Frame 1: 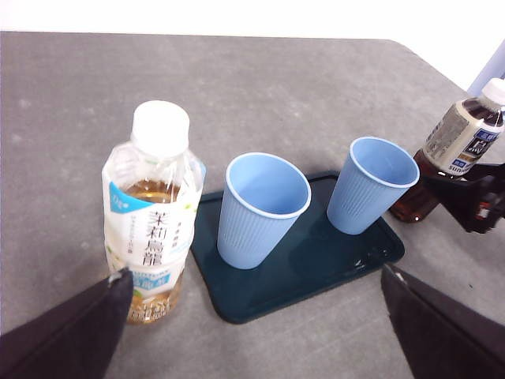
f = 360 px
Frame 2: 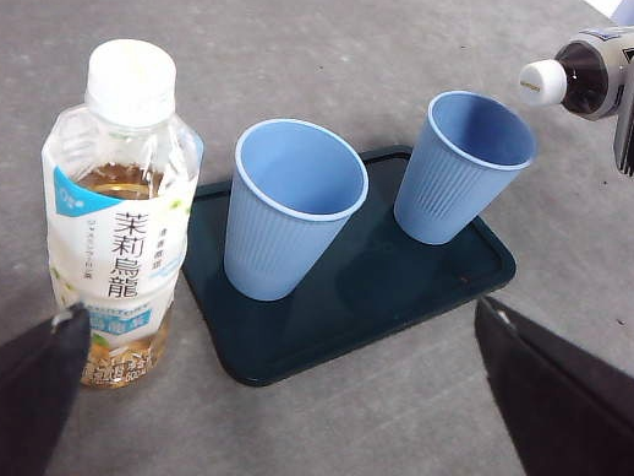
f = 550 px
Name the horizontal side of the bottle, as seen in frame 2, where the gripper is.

Right.

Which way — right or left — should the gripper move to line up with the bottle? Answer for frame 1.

Left.

